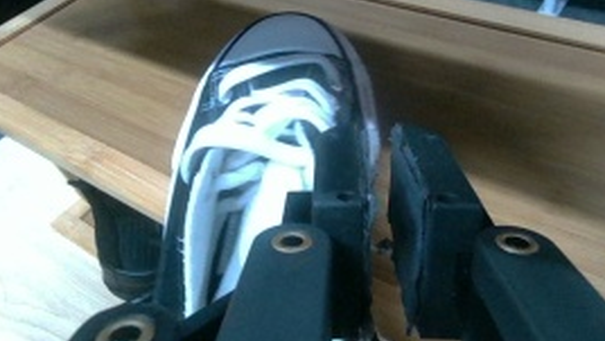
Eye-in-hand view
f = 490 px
> What's the distance to the spot at (x=118, y=89) from the camera position?
[1] 22.7 inches
[2] 12.1 inches
[3] 79.7 inches
[4] 42.5 inches
2
> Estimate how far from the lens the spot at (x=80, y=129) is.
[1] 17.1 inches
[2] 11.3 inches
2
> What's the z-distance of the spot at (x=32, y=269) from the camera?
[1] 18.2 inches
[2] 9.0 inches
1
> How far from the camera would you say the spot at (x=7, y=256) is?
[1] 18.7 inches
[2] 9.3 inches
[3] 37.8 inches
1
> Camera distance of the spot at (x=441, y=73)?
[1] 3.5 inches
[2] 19.2 inches
[3] 6.1 inches
[4] 10.8 inches
4
> Is the spot at (x=504, y=28) more in the foreground than the spot at (x=450, y=242)?
[1] No
[2] Yes
1
> Give an estimate of the distance between the spot at (x=118, y=89) and the spot at (x=441, y=73).
[1] 4.0 inches
[2] 7.7 inches
2
